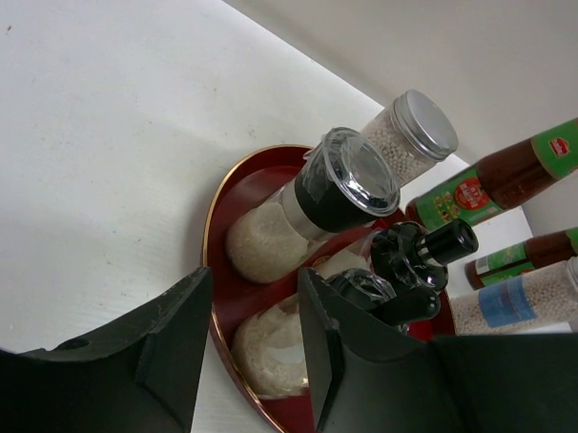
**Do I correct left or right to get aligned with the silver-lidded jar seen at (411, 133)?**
Right, as far as I can tell.

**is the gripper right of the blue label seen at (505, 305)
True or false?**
False

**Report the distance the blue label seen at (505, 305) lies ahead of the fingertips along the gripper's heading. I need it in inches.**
Around 4.5 in forward.

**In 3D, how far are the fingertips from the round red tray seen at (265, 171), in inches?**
Looks like 9.4 in.

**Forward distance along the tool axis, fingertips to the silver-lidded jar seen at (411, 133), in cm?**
Close to 13.9 cm.

